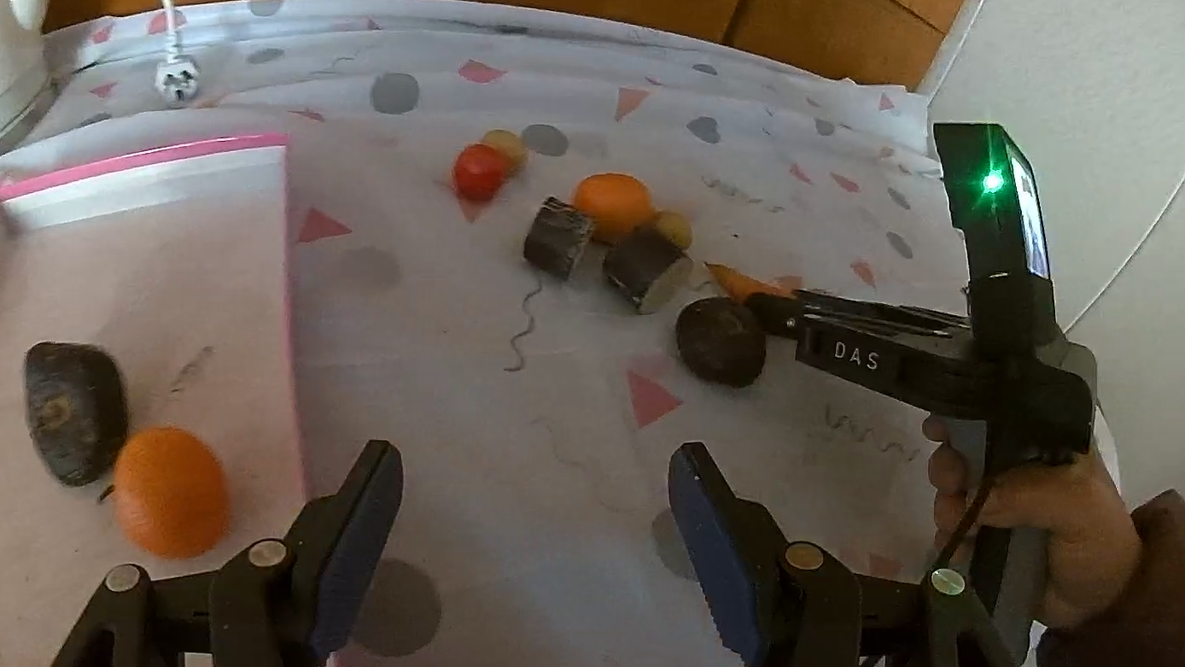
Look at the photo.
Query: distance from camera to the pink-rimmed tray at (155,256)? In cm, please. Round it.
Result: roughly 19 centimetres
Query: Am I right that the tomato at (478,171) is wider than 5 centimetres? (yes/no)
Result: no
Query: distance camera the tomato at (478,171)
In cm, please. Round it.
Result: roughly 26 centimetres
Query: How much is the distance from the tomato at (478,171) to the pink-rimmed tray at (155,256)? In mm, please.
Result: roughly 163 millimetres
